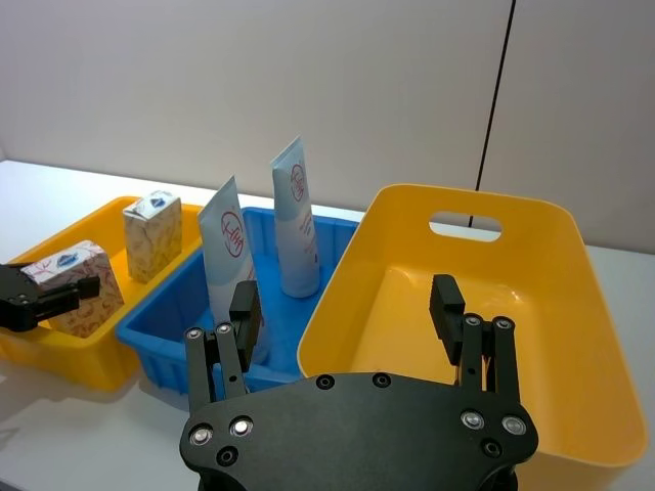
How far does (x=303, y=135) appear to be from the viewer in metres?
0.62

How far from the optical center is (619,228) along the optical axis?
548 millimetres

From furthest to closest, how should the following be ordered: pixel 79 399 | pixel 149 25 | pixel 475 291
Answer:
pixel 149 25
pixel 475 291
pixel 79 399

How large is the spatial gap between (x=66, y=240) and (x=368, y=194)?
41.6 cm

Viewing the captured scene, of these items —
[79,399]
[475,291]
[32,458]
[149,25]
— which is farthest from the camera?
[149,25]

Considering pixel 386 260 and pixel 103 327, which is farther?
pixel 386 260

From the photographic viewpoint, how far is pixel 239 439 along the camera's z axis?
0.353ft

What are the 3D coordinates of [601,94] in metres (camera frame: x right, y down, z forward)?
(0.328, -0.179, 0.479)

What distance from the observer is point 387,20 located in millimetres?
508

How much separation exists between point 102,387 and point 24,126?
687 mm

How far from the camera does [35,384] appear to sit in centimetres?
36.9

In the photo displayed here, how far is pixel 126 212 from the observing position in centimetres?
42.7

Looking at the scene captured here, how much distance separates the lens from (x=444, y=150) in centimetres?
57.1

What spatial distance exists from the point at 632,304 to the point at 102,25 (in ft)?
2.74

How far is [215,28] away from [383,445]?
623 mm

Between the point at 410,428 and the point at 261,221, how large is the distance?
16.17 inches

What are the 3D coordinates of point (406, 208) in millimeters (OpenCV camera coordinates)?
(86, -39, 445)

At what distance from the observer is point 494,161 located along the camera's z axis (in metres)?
0.56

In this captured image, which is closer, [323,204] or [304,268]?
[304,268]

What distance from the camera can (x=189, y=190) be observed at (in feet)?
2.39

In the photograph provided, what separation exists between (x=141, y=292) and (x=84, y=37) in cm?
52.4

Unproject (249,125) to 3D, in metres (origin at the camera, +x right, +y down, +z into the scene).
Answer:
(-0.128, -0.188, 0.640)

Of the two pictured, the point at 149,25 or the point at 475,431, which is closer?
the point at 475,431
